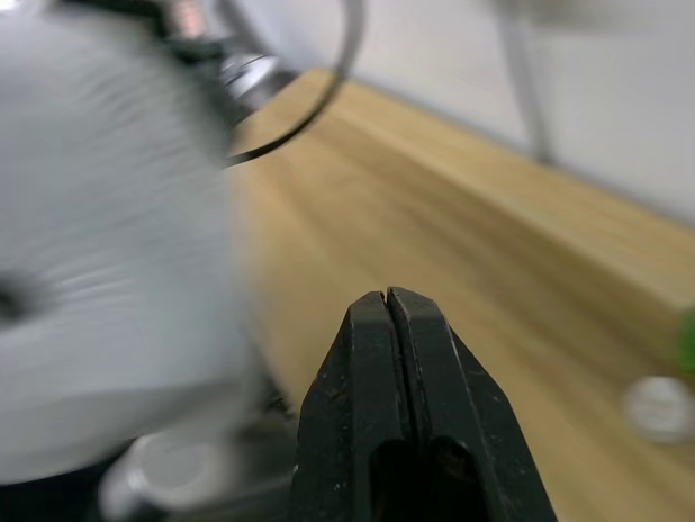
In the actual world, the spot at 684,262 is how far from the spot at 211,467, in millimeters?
392
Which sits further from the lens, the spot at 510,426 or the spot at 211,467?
spot at 211,467
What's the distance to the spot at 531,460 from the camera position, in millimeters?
60
